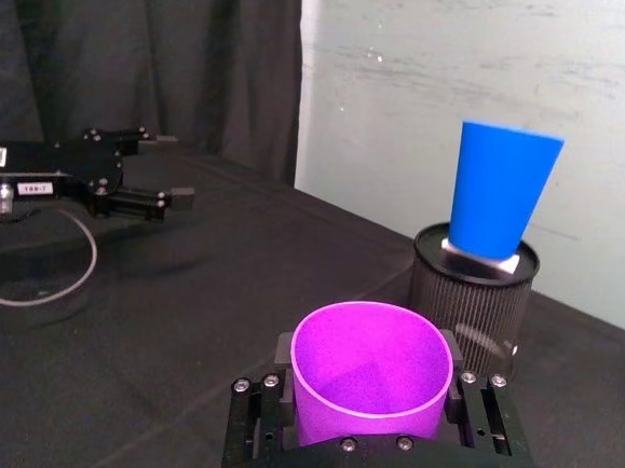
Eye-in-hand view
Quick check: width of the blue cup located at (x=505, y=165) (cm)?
about 5.0 centimetres
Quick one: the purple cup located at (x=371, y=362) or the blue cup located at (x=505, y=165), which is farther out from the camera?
the blue cup
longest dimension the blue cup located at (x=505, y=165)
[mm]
about 83 millimetres
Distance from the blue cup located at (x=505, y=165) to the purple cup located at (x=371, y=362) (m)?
about 0.148 metres
